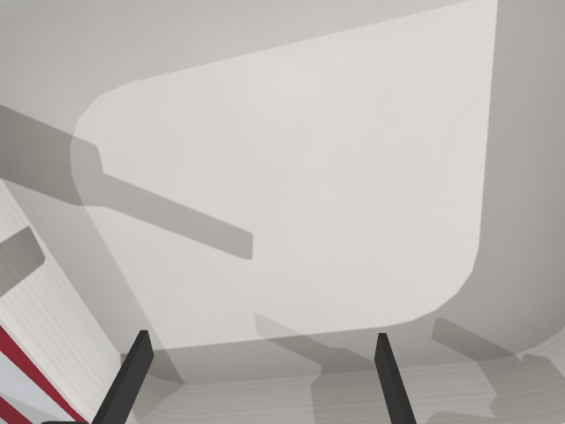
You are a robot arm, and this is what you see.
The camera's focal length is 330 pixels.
range to point <218, 309> = 177 millimeters
point <27, 201> depth (from camera) = 151 millimeters
the tray at <288, 205> distance from viewpoint = 144 millimeters
nearest to cam (point <346, 81>|point <13, 218>) = point <346, 81>
lens-to-point <37, 102> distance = 128 millimeters
sensor-to-point <373, 276> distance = 160 millimeters
distance camera to point <470, 200> = 138 millimeters
Euclidean the tray at <288, 205>–point <218, 309> = 74 millimeters
